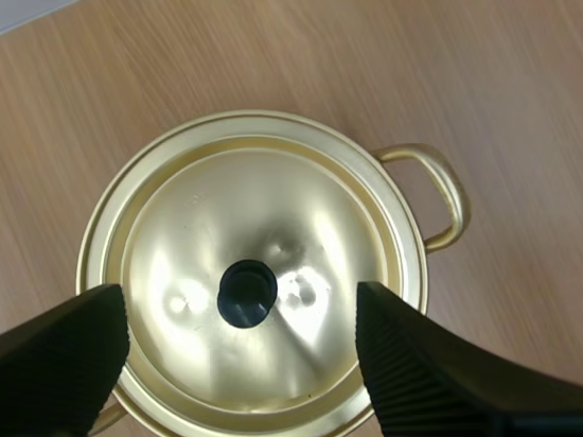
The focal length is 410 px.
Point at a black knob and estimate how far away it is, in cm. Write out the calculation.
Pixel: (247, 293)
Edge pixels: (247, 260), (247, 328)
Span in the image = 328 - 260 = 68 px
True span ~ 3.0 cm
Depth = focal length * true span / span in the image = 410 * 3.0 / 68 = 18.1 cm
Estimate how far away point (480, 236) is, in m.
0.270
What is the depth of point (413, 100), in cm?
27.0
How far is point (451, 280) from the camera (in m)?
0.269
